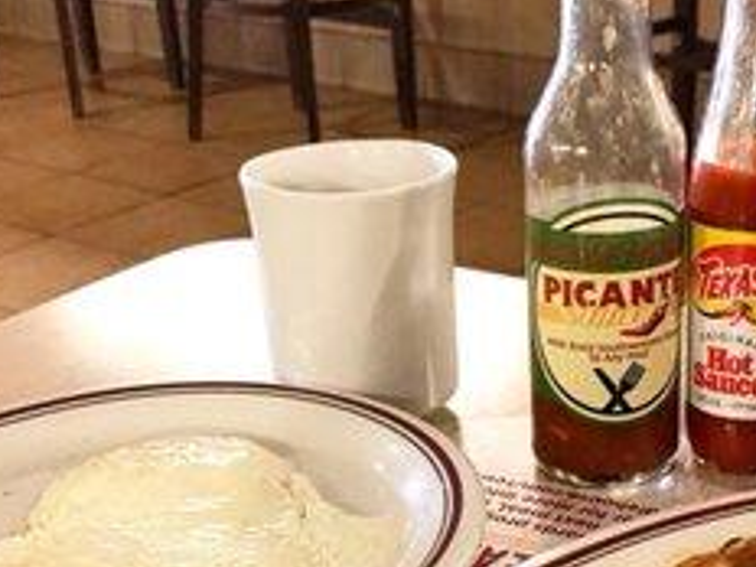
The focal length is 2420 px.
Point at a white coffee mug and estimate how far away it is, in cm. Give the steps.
Pixel: (360, 265)
Edges: (327, 145), (395, 402)
Size in pixels = √((395 − 327)² + (402 − 145)²) = 266 px
Real size ≈ 8.3 cm
Depth = focal length × real size ÷ size in pixels = 2420 × 8.3 ÷ 266 = 75.5 cm
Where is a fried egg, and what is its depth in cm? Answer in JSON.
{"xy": [164, 558], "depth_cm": 64.0}
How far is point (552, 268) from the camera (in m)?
0.674
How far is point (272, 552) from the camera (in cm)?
64.8
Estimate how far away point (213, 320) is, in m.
0.857
